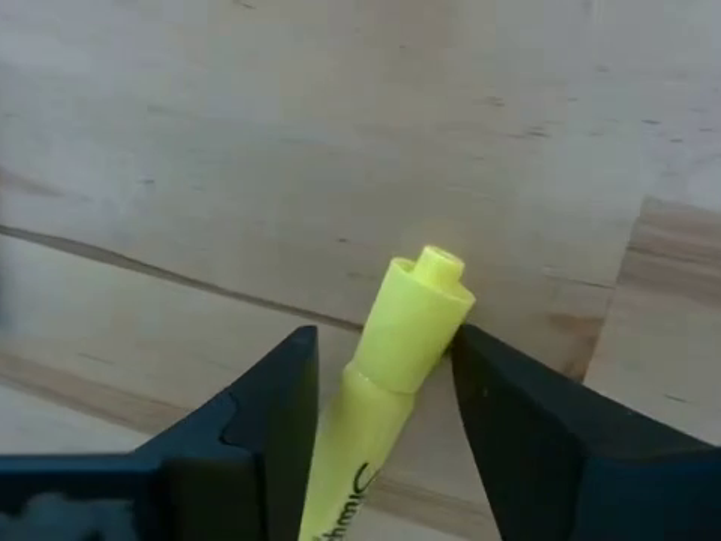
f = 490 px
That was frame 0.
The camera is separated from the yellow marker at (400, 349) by 10.1 cm.
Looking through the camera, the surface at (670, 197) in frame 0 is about 9.7 cm away.
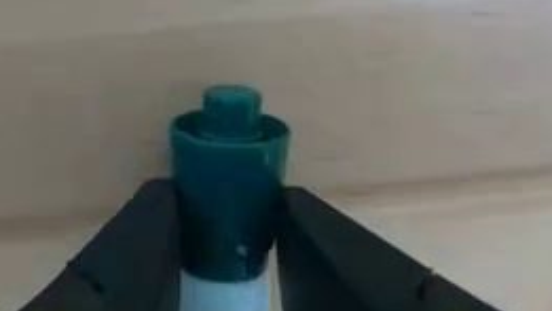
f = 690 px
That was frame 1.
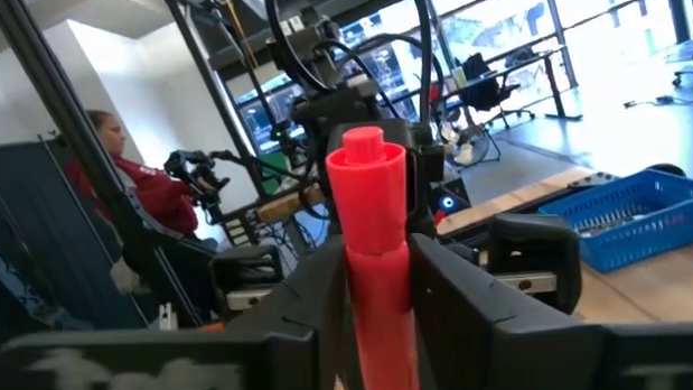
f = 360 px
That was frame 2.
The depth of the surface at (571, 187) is 59.0 cm.
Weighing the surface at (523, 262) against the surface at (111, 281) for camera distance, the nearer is the surface at (523, 262).
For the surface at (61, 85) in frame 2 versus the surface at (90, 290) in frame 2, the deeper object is the surface at (90, 290) in frame 2.
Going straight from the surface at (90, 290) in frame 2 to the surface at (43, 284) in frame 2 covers 29.1 cm.
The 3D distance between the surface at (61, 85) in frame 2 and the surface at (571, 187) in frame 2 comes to 80.3 cm.
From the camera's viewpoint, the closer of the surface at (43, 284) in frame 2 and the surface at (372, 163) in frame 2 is the surface at (372, 163) in frame 2.
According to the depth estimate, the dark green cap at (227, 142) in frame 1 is 9.2 cm from the camera.
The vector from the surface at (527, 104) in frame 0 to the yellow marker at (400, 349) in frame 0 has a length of 5.6 cm.
